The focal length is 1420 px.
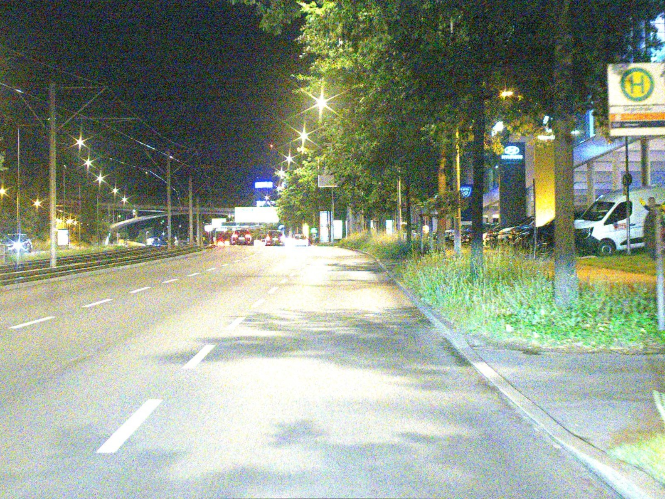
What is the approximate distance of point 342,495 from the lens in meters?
8.42

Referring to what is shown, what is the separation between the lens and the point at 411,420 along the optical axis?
11.7 m

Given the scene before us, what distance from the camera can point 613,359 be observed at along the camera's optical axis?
635 inches

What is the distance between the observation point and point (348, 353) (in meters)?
18.0

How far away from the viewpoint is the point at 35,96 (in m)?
57.5

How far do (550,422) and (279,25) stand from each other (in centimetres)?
1181

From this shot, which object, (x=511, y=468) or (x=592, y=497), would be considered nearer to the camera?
(x=592, y=497)

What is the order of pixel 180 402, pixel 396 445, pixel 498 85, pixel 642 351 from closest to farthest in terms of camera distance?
pixel 396 445 → pixel 180 402 → pixel 642 351 → pixel 498 85

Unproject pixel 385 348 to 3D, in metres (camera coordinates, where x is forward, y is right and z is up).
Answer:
(18.72, 0.70, -1.29)

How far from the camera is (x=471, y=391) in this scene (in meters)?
14.1

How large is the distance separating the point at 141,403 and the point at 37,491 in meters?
4.27

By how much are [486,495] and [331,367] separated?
781cm

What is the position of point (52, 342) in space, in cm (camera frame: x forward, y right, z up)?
(1914, -378, -124)

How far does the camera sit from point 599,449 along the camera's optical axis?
9.96 metres

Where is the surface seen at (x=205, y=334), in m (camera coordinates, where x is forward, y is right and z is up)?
(20.63, -1.85, -1.22)

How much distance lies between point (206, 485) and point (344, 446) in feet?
6.04

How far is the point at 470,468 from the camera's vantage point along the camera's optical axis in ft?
30.8

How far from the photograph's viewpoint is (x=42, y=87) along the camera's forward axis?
2257 inches

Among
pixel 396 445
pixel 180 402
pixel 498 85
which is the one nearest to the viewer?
pixel 396 445

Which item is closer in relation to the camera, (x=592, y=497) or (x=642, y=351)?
(x=592, y=497)

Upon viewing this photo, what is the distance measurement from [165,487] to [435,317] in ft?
55.1

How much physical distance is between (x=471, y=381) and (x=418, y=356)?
278 centimetres

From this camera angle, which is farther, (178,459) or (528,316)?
(528,316)
